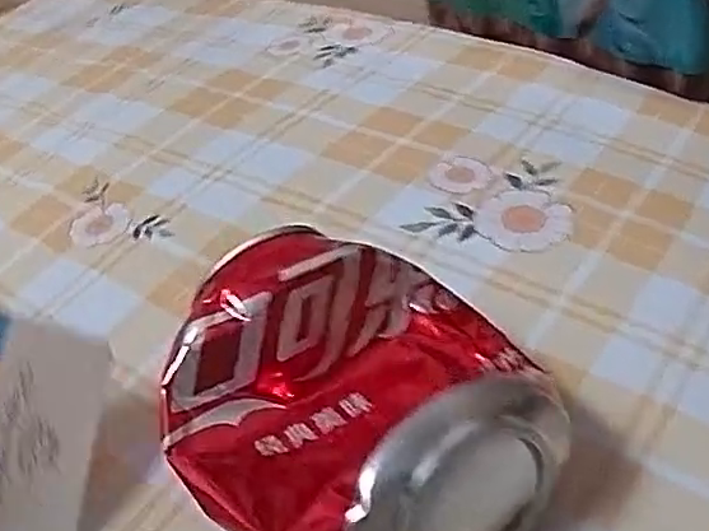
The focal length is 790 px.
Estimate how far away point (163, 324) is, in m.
0.27
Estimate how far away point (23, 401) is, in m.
0.20
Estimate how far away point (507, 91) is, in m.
0.37
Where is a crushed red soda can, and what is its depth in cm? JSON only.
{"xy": [350, 420], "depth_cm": 17.4}
